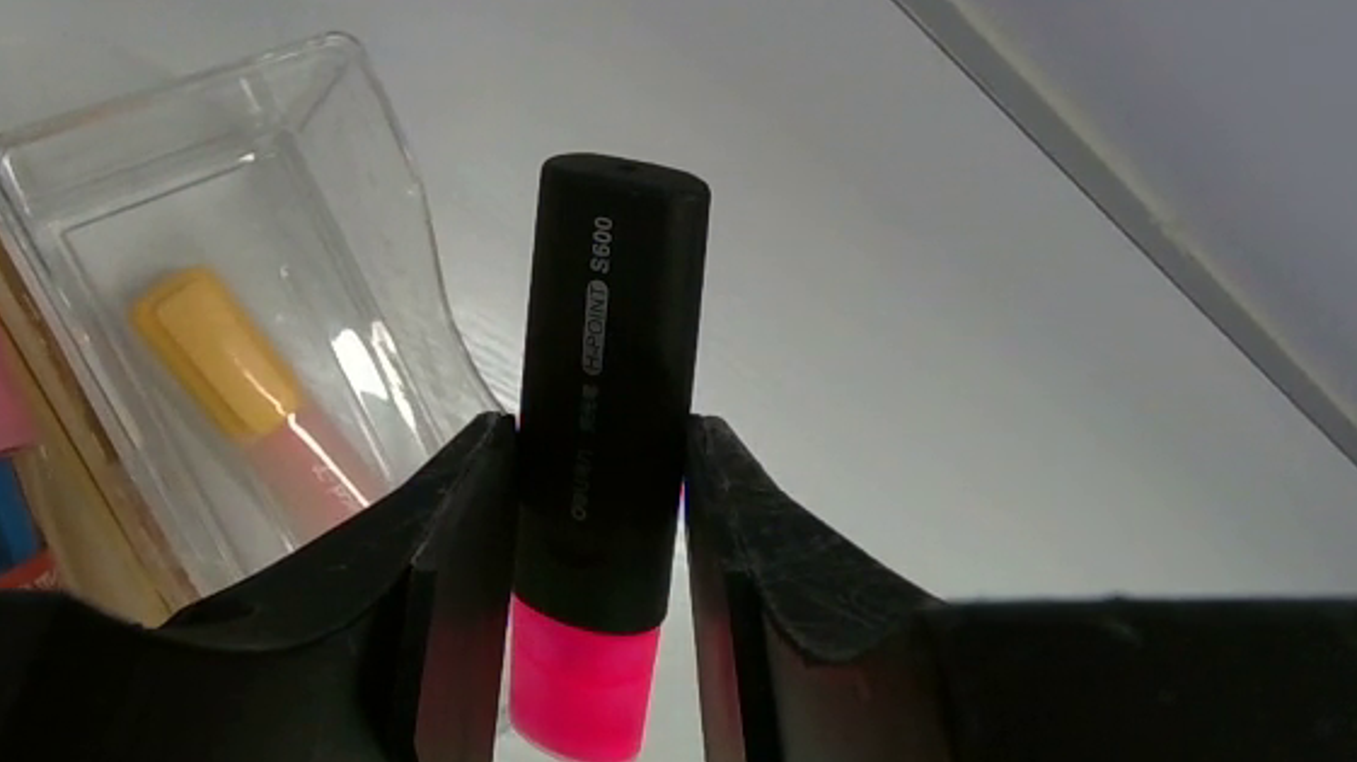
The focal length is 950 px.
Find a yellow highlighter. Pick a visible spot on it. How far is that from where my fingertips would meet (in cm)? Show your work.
Where the fingertips would meet: at (600, 434), depth ≈ 14.9 cm
Yellow highlighter: at (192, 322), depth ≈ 22.9 cm
Forward = object depth - fingertip depth = 22.9 - 14.9 = 8.0 cm
Right of the fingertips ≈ -10.3 cm
Down from the fingertips ≈ -1.8 cm
Total distance = sqrt(forward^2 + right^2 + down^2) = sqrt(8.0^2 + (-10.3)^2 + (-1.8)^2) = 13.2 cm
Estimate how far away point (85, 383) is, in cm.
18.5
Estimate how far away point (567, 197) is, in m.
0.13
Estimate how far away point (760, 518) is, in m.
0.10
